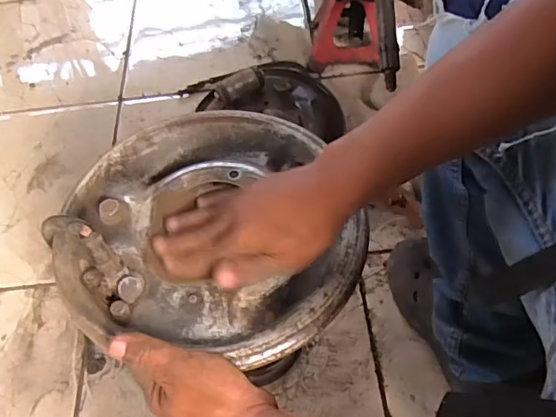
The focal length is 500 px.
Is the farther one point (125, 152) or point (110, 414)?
point (110, 414)

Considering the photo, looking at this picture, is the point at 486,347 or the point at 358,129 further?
the point at 486,347

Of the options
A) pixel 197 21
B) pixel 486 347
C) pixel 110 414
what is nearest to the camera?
pixel 486 347

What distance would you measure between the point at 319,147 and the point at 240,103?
459mm

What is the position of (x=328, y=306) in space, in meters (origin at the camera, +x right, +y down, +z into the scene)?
(0.040, 0.077, 0.395)

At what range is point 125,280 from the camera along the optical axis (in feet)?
1.345

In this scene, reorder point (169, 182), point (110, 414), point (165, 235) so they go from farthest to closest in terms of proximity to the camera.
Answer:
point (110, 414)
point (169, 182)
point (165, 235)

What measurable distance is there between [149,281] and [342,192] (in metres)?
0.177

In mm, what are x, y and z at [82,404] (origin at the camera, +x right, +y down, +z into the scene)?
(-263, 263, 675)

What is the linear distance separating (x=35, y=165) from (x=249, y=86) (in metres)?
0.415

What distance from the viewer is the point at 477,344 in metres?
0.542

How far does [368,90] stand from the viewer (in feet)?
3.220

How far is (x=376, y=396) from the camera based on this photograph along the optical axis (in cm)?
66.0

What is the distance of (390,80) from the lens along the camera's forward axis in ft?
2.313

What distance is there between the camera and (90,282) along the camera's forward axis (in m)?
0.414

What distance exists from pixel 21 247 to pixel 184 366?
22.98 inches

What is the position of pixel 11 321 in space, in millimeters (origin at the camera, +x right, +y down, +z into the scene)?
(-396, 169, 746)

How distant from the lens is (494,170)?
423 millimetres

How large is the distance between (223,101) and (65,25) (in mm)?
492

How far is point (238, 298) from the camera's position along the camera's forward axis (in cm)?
41.4

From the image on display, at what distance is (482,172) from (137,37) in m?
0.909

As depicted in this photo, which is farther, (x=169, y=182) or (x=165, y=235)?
(x=169, y=182)

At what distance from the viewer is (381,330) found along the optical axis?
713 mm
